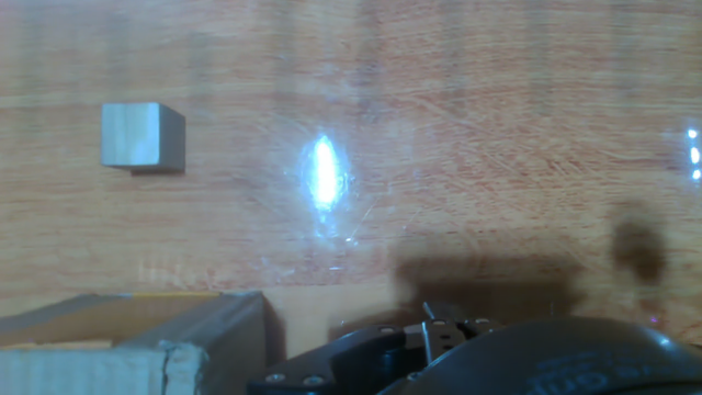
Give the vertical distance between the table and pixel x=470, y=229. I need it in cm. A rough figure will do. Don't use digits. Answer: zero centimetres
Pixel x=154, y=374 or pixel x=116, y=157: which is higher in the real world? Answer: pixel x=154, y=374
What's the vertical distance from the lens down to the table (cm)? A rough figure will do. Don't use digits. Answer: twenty-six centimetres
